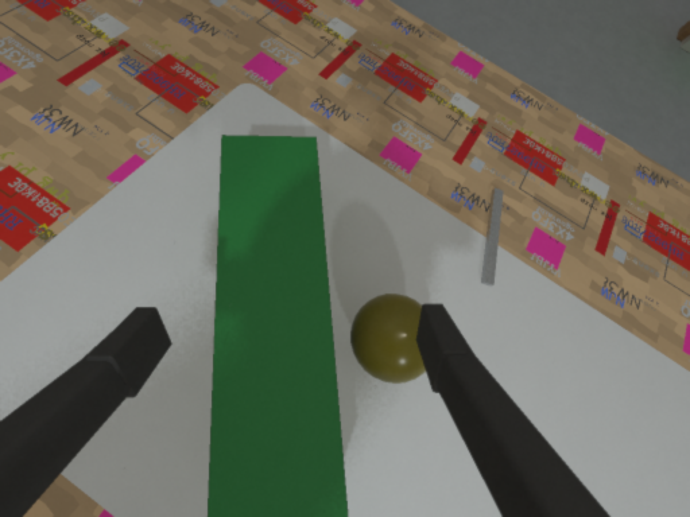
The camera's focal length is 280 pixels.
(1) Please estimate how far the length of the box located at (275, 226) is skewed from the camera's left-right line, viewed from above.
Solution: ~84°
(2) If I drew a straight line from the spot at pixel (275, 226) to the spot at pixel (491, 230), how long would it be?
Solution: ~19.0 cm
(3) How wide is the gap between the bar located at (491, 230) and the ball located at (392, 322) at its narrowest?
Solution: ~7.4 cm
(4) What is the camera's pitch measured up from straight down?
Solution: ~20°
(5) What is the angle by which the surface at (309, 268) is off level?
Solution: ~0°
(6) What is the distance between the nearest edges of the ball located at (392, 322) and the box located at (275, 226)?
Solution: ~1.4 cm
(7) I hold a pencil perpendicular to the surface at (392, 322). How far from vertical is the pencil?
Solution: ~23°
